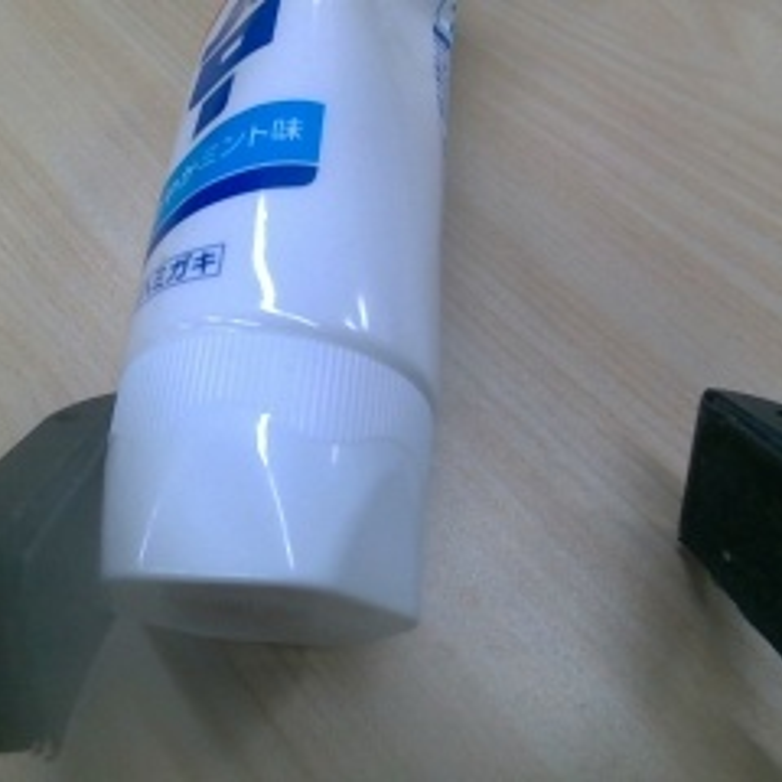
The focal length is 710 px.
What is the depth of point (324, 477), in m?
0.07
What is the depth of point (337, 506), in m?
0.07
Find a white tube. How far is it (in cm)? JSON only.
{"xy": [272, 421], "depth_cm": 7.0}
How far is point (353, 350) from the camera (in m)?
0.07
